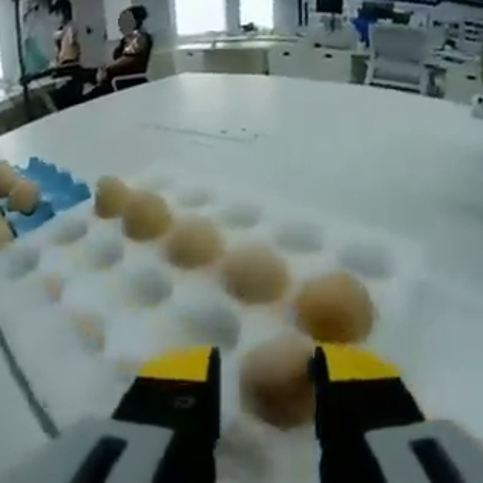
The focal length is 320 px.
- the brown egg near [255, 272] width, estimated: 4.0cm
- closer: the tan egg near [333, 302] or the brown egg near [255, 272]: the tan egg
